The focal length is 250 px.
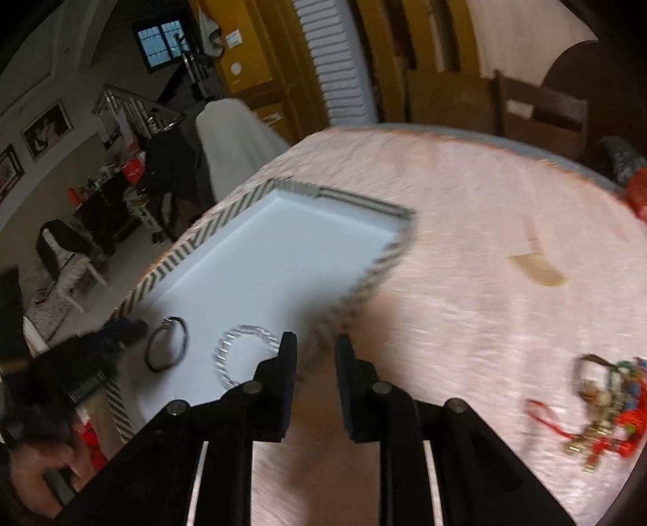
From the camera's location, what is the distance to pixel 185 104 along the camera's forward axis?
2663 millimetres

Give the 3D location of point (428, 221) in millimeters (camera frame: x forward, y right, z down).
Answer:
(255, 132, -63)

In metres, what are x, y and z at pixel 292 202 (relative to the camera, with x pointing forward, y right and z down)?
(0.340, -0.028, -0.106)

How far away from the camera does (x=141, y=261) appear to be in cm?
200.5

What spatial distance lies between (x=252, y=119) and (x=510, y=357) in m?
0.961

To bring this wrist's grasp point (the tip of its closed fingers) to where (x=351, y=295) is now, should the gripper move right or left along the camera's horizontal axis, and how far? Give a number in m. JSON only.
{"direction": "right", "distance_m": 0.026}

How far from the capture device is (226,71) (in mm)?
875

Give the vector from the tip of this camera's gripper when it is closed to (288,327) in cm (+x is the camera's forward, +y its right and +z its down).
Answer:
(8.0, -2.2, 0.7)

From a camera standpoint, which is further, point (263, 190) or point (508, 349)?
point (263, 190)

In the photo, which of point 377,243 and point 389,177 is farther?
point 389,177

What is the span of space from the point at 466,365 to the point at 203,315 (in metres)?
0.250

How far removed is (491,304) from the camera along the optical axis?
0.561ft

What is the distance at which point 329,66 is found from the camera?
78.2 cm

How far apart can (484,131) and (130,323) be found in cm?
106.8

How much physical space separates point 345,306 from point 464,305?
105 millimetres

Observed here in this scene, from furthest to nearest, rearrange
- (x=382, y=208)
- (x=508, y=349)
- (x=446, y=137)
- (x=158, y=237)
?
(x=158, y=237)
(x=446, y=137)
(x=382, y=208)
(x=508, y=349)

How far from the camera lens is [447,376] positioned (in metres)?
0.148

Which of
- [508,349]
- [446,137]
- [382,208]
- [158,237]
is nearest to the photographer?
[508,349]

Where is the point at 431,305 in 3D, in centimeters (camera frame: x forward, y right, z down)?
(18.9, 9.9, 2.4)

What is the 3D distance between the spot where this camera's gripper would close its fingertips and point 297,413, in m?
0.070

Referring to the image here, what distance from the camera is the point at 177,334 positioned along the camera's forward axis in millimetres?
235

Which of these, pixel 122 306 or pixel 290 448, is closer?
pixel 290 448

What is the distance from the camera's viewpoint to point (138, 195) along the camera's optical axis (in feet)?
2.516

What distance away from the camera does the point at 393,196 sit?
0.988ft

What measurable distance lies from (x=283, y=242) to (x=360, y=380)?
0.223 metres

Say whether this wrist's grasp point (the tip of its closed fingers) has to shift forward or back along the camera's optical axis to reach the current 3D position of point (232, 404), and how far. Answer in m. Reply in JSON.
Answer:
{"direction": "back", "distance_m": 0.060}

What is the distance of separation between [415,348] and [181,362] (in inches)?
8.39
